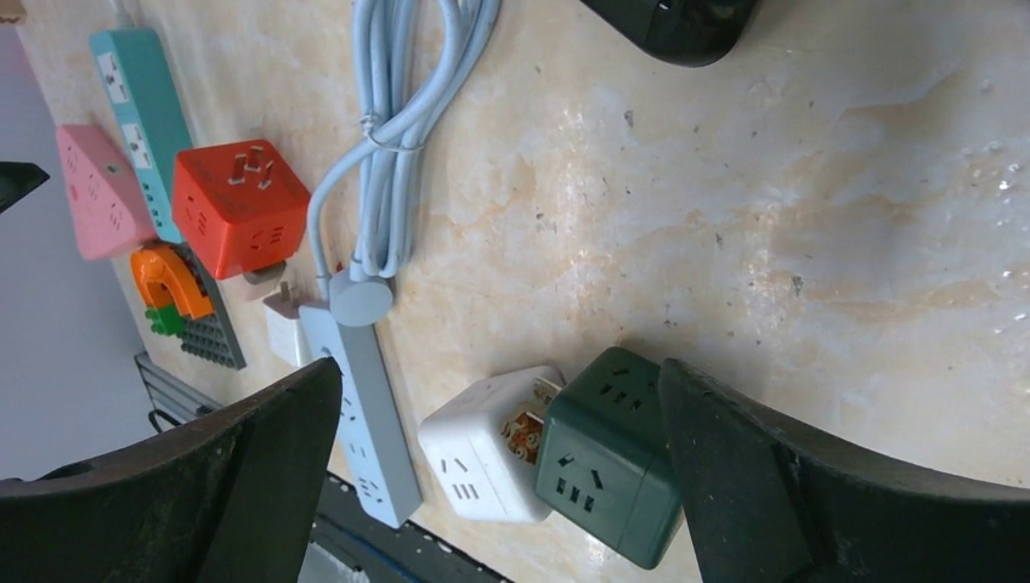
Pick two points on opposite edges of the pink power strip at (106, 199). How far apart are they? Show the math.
True size ≈ 13.1 cm
Opposite edges: (88, 125), (120, 253)
Apparent size = √((120 − 88)² + (253 − 125)²) = 132 px
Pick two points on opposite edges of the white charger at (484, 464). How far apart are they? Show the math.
True size ≈ 6.6 cm
Opposite edges: (480, 518), (492, 378)
Apparent size = √((492 − 480)² + (518 − 378)²) = 141 px
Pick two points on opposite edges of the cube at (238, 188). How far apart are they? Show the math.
True size ≈ 8.1 cm
Opposite edges: (232, 144), (250, 271)
Apparent size = √((250 − 232)² + (271 − 144)²) = 128 px
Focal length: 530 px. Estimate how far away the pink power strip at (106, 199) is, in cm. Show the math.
Depth = focal length × true size / apparent size = 530 × 13.1 / 132 = 52.6 cm
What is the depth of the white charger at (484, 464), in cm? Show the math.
Depth = focal length × true size / apparent size = 530 × 6.6 / 141 = 24.8 cm
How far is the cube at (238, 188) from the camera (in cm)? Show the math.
Depth = focal length × true size / apparent size = 530 × 8.1 / 128 = 33.5 cm
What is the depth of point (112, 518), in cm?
6.2
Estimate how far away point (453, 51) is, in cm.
20.4
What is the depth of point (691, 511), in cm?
12.3
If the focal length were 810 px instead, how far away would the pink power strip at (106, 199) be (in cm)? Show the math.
Depth = focal length × true size / apparent size = 810 × 13.1 / 132 = 80.4 cm
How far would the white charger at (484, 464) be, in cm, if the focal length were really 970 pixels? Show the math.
Depth = focal length × true size / apparent size = 970 × 6.6 / 141 = 45.4 cm
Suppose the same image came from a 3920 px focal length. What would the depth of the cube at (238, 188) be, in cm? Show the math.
Depth = focal length × true size / apparent size = 3920 × 8.1 / 128 = 248.1 cm
